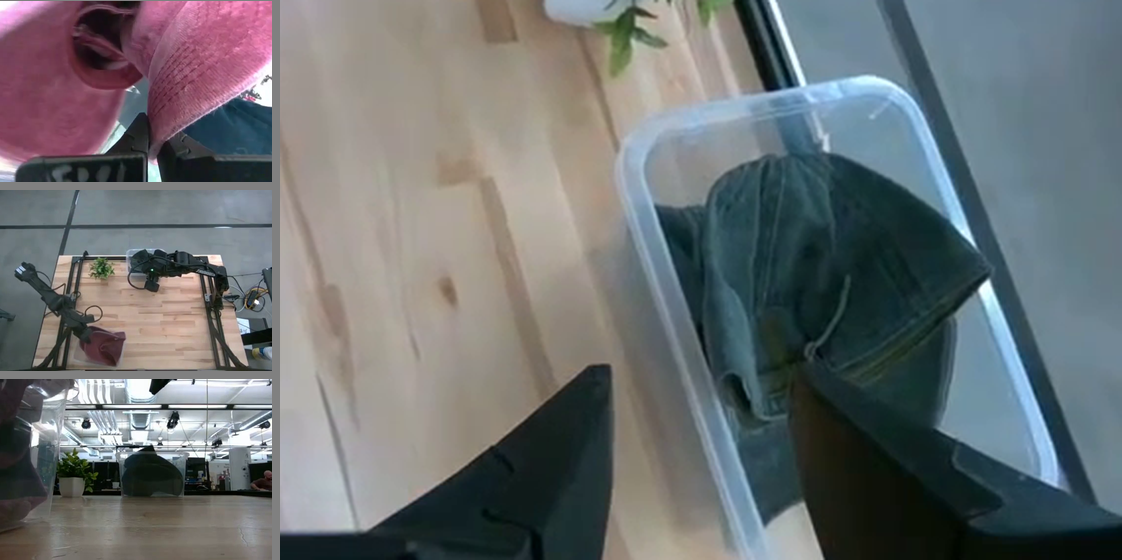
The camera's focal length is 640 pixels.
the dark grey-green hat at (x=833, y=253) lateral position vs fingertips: Right by 0.094m.
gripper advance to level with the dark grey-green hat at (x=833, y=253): 0.262m.
